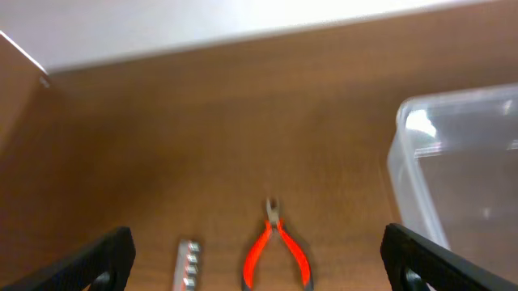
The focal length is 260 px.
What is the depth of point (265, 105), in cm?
41.5
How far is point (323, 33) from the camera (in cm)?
47.2
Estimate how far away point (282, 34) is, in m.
0.491
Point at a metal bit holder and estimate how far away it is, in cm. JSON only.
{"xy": [188, 258], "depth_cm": 30.7}
